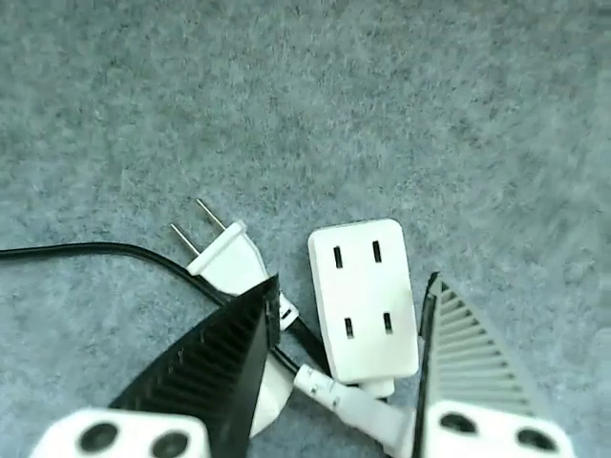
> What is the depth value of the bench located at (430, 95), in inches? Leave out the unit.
5.7
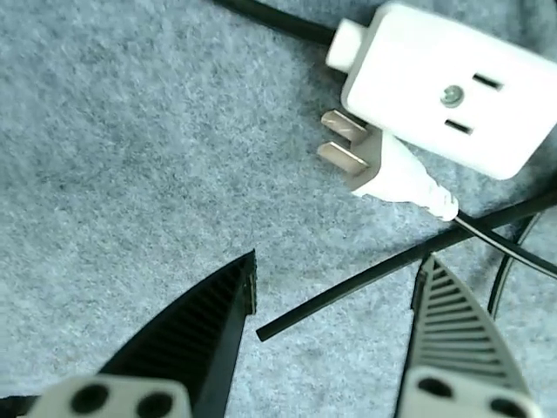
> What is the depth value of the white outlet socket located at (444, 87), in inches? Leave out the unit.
3.6
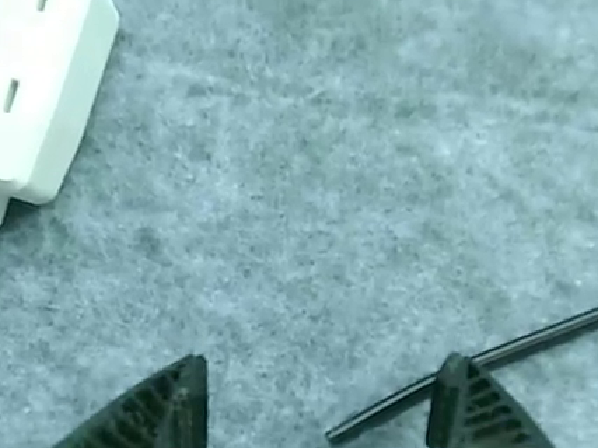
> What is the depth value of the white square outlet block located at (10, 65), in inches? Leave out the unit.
5.1
